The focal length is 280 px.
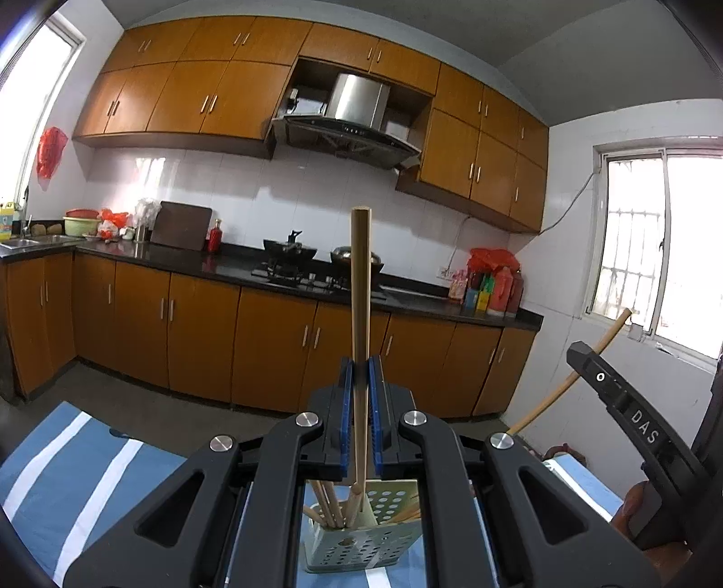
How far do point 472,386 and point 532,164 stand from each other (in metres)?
1.719

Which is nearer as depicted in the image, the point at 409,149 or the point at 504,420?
the point at 409,149

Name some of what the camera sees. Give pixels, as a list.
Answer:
- bench (68, 489)
- pale green perforated utensil holder (357, 550)

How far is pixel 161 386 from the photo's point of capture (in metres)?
1.218

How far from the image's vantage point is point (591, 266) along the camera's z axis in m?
1.394

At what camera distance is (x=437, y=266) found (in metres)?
2.069

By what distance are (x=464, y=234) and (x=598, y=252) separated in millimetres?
1074

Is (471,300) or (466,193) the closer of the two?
(466,193)

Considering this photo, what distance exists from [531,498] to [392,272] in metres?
1.972

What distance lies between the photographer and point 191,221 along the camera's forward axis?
1554 mm

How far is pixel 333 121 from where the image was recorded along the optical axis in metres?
1.264

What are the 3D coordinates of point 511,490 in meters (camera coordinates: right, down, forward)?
(0.034, 0.044, 0.044)

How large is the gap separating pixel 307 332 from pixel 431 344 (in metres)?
0.693

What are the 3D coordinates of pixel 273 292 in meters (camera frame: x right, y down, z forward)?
(-0.411, -0.006, 1.274)

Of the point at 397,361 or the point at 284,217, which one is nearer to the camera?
the point at 397,361

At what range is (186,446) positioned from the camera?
3.165 feet

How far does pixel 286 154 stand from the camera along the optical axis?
5.476ft

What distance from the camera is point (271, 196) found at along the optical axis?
5.595 ft
